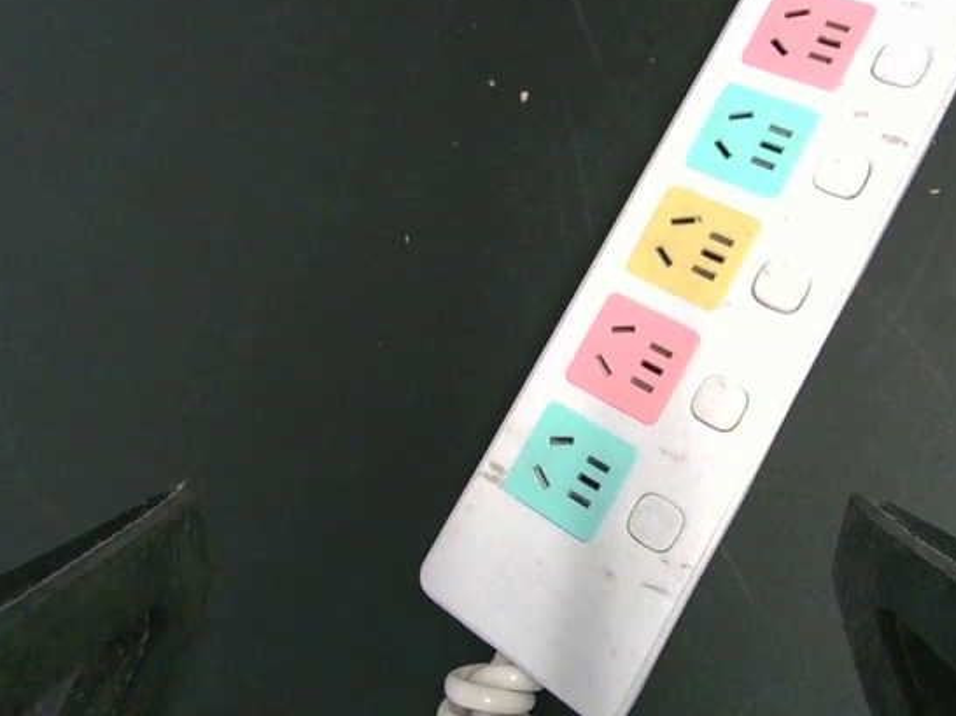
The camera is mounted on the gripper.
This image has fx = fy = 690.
In this photo, the way the white square button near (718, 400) must go, left or right, to reach the teal outlet near (571, 470) is left.
Compared with the jaws, the socket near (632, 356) is further to the right in the image.
Going from the yellow outlet near (695, 244) to the white square button near (718, 400) in camera left/right, up/down and forward/back terms: 0.3 cm to the right, 5.0 cm down and 1.5 cm back.
Along the image's vertical axis, the socket is displaced from the teal outlet near (571, 470) in this direction: up.
